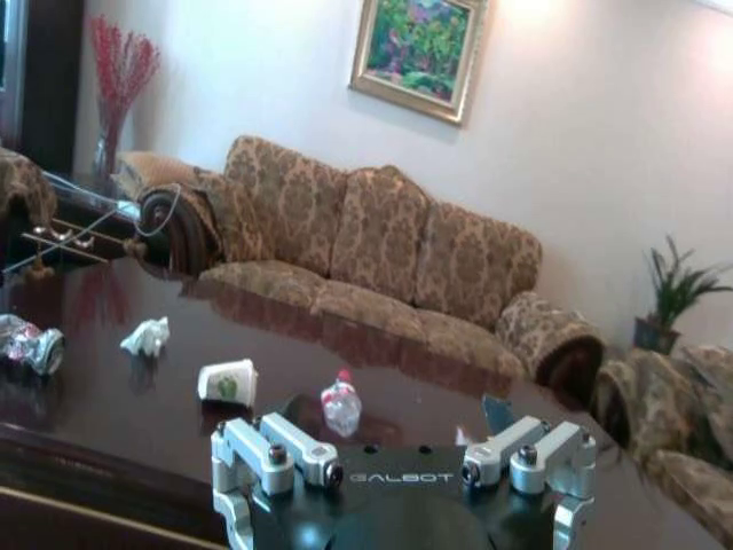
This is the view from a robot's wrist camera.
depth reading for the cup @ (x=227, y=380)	0.71 metres
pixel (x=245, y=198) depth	2.05 metres
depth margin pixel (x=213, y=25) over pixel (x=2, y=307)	1.65 metres
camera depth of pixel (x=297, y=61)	2.48 metres
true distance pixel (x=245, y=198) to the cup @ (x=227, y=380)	1.49 metres
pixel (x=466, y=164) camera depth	2.55 metres
